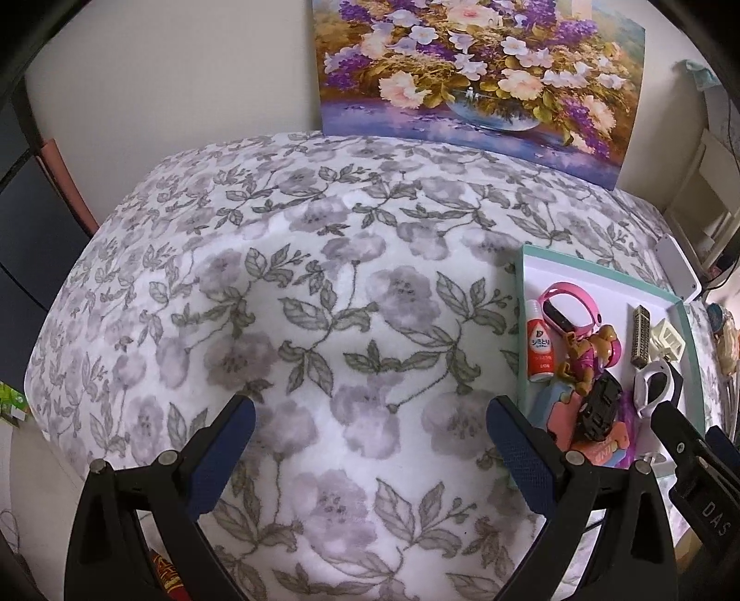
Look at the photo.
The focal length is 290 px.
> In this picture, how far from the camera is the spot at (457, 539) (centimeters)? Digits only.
15.6
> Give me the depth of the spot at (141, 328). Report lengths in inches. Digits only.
10.3
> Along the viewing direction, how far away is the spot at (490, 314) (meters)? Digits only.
0.250
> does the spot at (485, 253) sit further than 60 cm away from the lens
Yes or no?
No
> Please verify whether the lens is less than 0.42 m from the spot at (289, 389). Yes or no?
Yes
